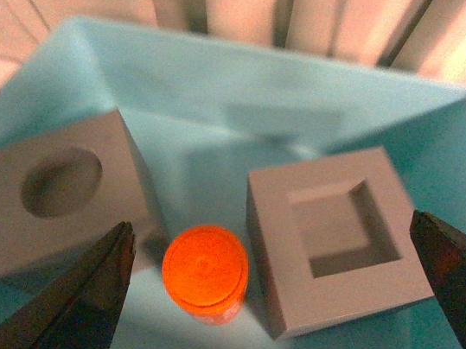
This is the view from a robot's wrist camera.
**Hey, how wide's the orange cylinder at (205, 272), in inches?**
2 inches

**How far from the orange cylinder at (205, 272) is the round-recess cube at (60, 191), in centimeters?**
11 centimeters

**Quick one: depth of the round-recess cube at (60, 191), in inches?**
9 inches

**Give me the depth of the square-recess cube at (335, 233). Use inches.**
8 inches

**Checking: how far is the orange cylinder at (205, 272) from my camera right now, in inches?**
7 inches

